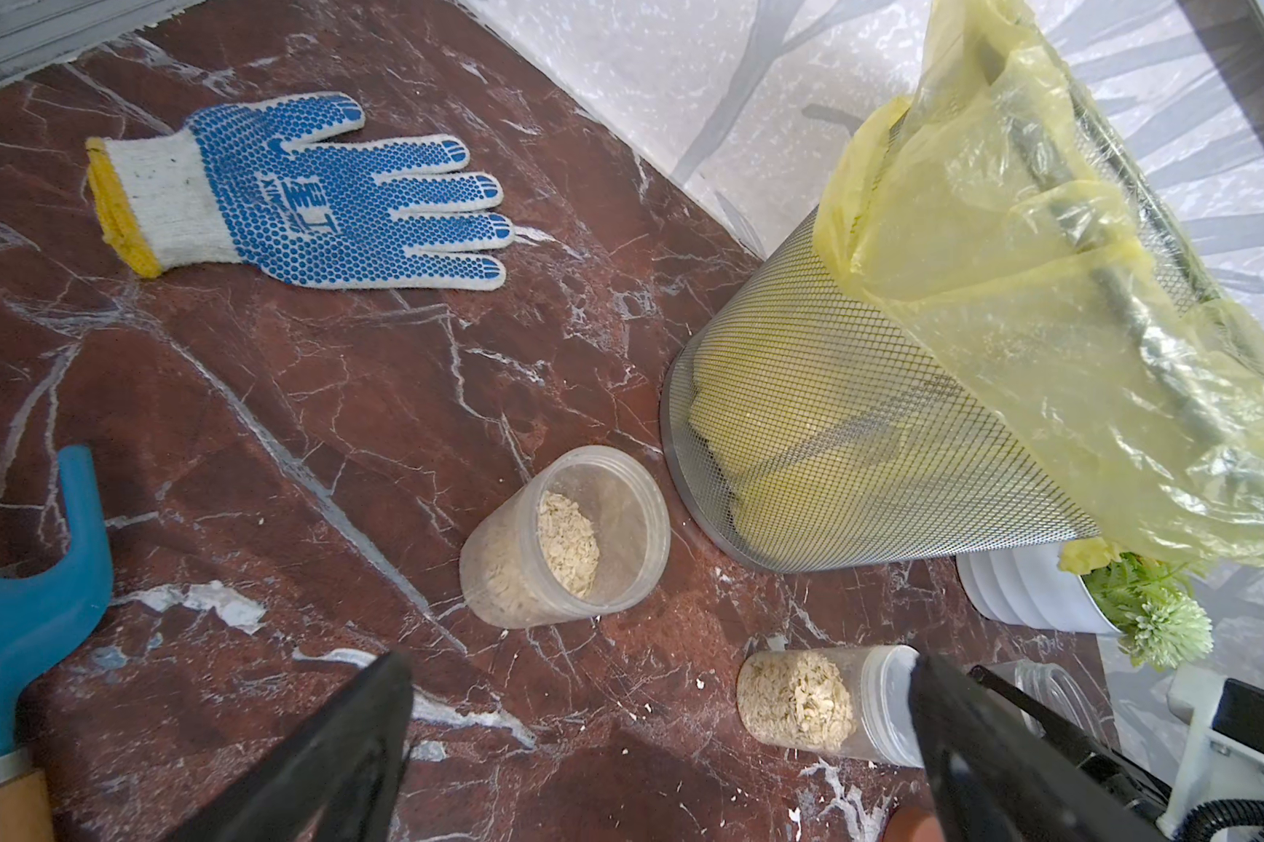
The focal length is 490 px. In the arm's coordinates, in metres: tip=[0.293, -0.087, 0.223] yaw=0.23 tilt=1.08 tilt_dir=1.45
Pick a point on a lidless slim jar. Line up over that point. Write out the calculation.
Lidless slim jar: pixel (566, 537)
Where the gripper would land: (436, 688)
Offset right in the picture ≈ 0.040 m
Offset up in the picture ≈ 0.065 m
Picture right, in the arm's axes = (cos(yaw), sin(yaw)) = (cos(0.23), sin(0.23)) = (0.974, 0.228)
Picture up, in the arm's axes = (-sin(yaw), cos(yaw)) = (-0.228, 0.974)
Move = offset right * picture right + offset up * picture up = 0.040 * (0.974, 0.228) + 0.065 * (-0.228, 0.974) = (0.024, 0.072) m
Target = tip + move = (0.293, -0.087) + (0.024, 0.072) = (0.317, -0.015) m
Distance to move = sqrt(0.024^2 + 0.072^2) = 0.076 m
Lined up to begin with (within 0.02 m)? 0.076 >= 0.02, so no
